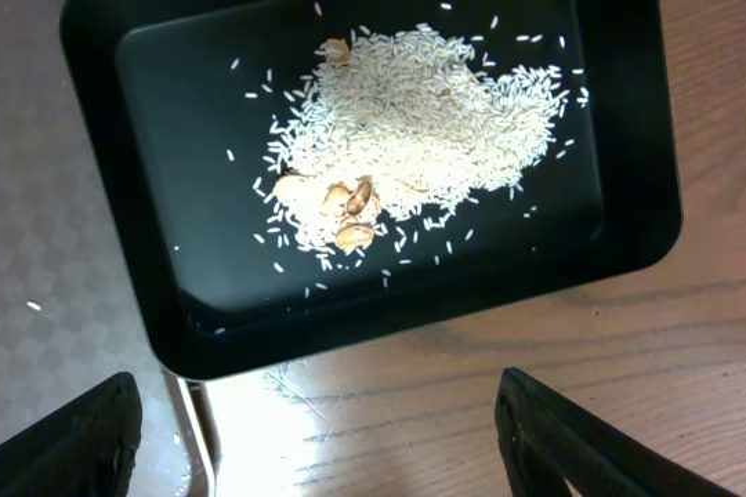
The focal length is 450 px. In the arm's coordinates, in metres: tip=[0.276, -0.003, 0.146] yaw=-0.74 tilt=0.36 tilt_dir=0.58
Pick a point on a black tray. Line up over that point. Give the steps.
Black tray: at (152, 49)
Spot straight below the gripper: (283, 286)
Gap right in the image: about -0.069 m
Gap up in the image: about 0.124 m
Image right, in the arm's axes = (cos(yaw), sin(yaw)) = (cos(-0.74), sin(-0.74)) = (0.738, -0.674)
Image up, in the arm's axes = (-sin(yaw), cos(yaw)) = (0.674, 0.738)
Move = gap right * image right + gap up * image up = -0.069 * (0.738, -0.674) + 0.124 * (0.674, 0.738) = (0.033, 0.138) m
New position = tip + move = (0.276, -0.003) + (0.033, 0.138) = (0.309, 0.135) m
Length of the move = sqrt(0.033^2 + 0.138^2) = 0.142 m
Lined up already (within 0.02 m)? 0.142 >= 0.02, so no
